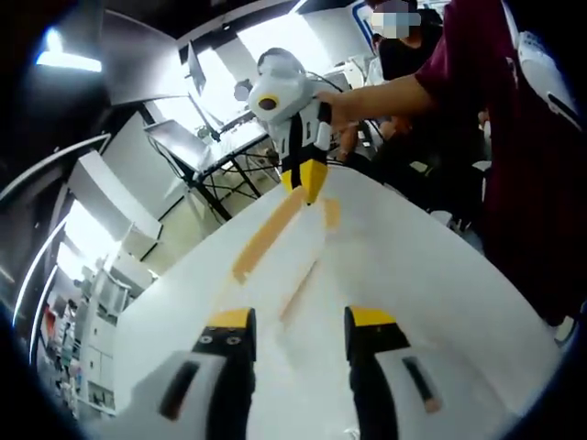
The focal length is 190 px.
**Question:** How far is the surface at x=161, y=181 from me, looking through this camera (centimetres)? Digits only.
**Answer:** 357.3

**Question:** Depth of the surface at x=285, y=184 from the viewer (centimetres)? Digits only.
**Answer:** 24.3

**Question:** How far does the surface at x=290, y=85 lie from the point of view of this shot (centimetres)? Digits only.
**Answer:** 19.1

